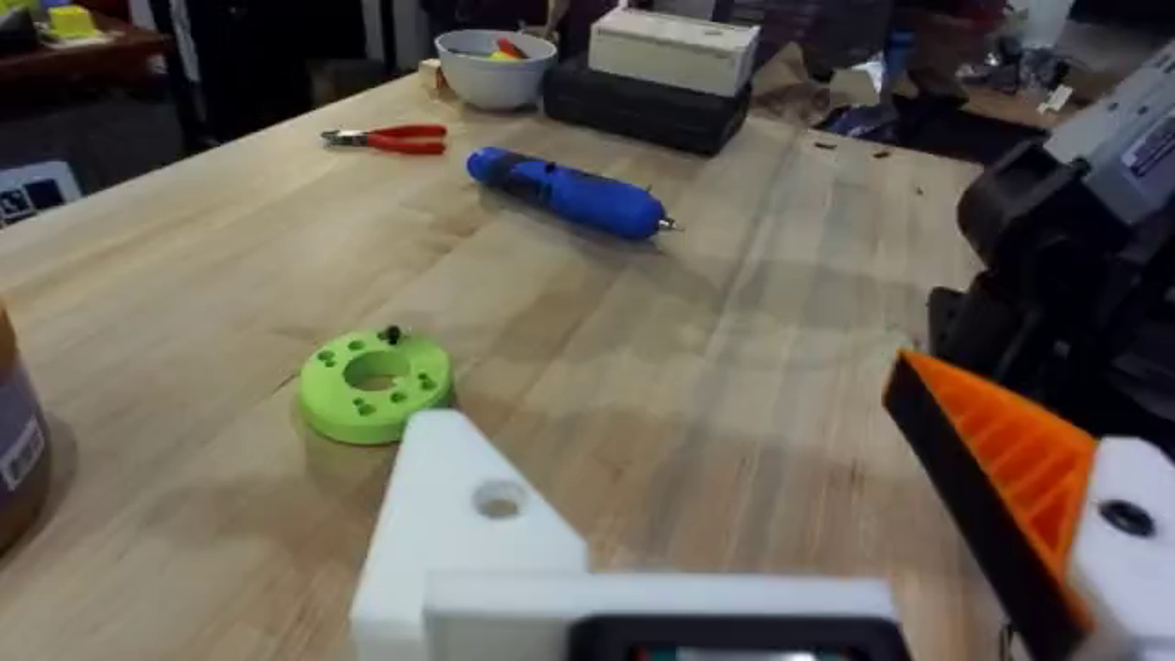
Question: For a 80 mm opening, is the blue screwdriver narrow enough?
Answer: Yes.

Question: Identify the one closer to the camera: the blue screwdriver or the green disc.
Answer: The green disc.

Question: Verify: width of the green disc > 36 mm?
Answer: Yes.

Question: longest dimension the blue screwdriver
Answer: Around 208 mm.

